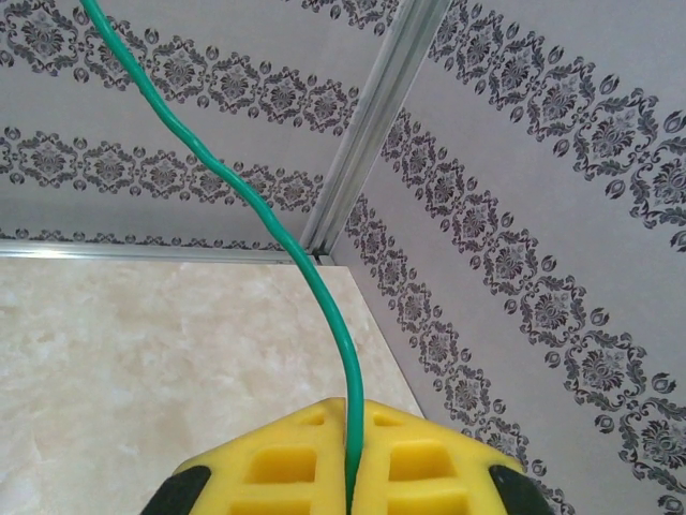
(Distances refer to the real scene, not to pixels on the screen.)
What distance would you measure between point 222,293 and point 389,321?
0.214 meters

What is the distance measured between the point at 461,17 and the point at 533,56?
11.5 cm

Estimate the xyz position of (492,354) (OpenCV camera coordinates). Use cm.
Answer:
(14.6, 9.1, 41.3)

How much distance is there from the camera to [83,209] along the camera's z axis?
1.704ft

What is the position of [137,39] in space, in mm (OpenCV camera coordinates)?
(-205, -222, 416)

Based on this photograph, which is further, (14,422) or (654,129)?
(14,422)

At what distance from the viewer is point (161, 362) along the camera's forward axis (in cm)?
41.4

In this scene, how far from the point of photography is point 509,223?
1.311ft

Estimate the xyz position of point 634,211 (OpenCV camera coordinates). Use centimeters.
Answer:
(21.4, -3.7, 30.7)

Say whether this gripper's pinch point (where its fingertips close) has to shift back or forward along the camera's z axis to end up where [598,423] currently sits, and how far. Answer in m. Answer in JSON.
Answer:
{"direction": "forward", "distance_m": 0.231}

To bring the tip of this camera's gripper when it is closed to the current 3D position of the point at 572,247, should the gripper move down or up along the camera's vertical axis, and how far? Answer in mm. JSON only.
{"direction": "up", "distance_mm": 48}

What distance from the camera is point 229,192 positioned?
0.580 m

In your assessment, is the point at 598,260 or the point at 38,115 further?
the point at 38,115

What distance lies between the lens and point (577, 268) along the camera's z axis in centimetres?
34.3

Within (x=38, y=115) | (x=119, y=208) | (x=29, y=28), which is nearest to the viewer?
(x=29, y=28)

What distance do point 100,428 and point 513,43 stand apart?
50.6 cm

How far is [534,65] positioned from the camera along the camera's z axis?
14.95 inches

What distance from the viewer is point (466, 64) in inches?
17.61

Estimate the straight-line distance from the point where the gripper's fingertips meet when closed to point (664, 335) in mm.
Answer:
296

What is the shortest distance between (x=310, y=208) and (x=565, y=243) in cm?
38.9

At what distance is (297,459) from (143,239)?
581 mm

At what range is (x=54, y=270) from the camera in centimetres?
44.3

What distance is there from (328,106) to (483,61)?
0.652 feet

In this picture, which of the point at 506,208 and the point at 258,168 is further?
the point at 258,168

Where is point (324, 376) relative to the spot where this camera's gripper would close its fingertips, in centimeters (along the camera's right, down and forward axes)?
(-2.2, 9.3, 38.4)

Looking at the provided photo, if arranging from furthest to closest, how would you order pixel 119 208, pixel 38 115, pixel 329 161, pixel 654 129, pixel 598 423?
pixel 329 161
pixel 119 208
pixel 38 115
pixel 598 423
pixel 654 129

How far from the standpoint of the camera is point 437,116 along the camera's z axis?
0.484m
